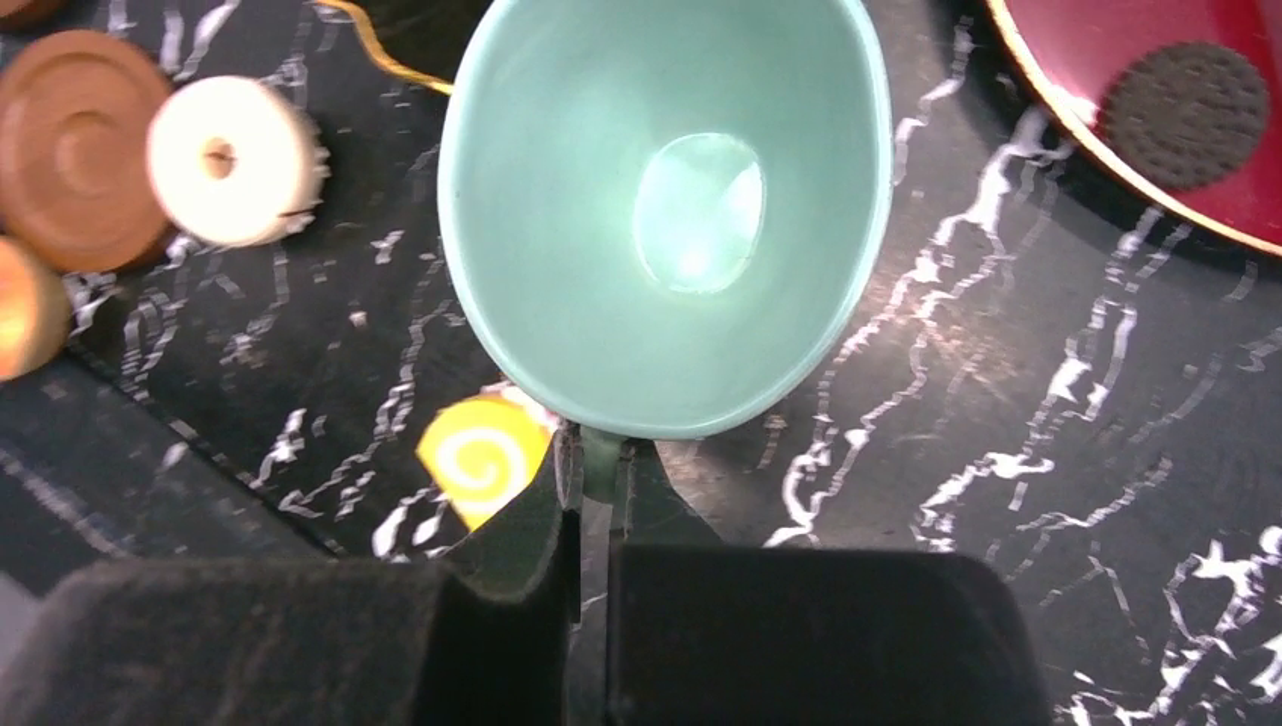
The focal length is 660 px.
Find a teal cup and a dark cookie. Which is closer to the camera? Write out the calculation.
Teal cup: at (665, 182), depth ≈ 16.7 cm
Dark cookie: at (1186, 105), depth ≈ 22.2 cm
Comparison: 16.7 < 22.2
Closer: teal cup
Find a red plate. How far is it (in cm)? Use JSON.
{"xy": [1075, 38], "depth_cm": 23.1}
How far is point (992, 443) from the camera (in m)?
0.250
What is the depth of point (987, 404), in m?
0.249
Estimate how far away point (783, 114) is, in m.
0.141
